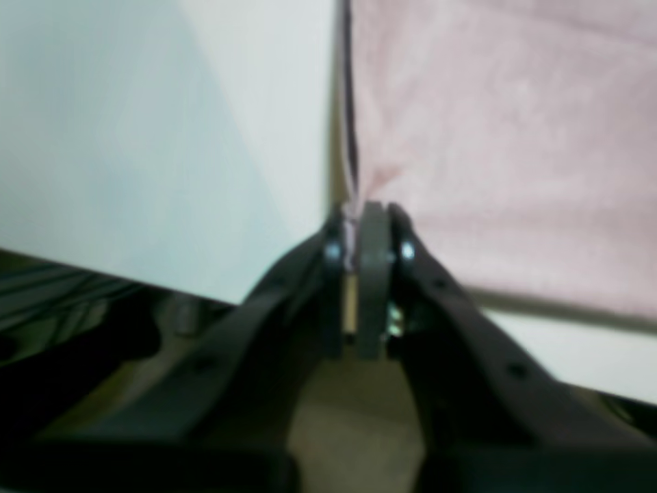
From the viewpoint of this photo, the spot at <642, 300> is five inches away.
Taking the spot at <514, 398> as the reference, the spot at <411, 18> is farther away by three inches.
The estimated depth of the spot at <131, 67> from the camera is six inches.
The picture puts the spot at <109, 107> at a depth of six inches.
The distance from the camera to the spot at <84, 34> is six inches.
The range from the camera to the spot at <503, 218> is five inches.
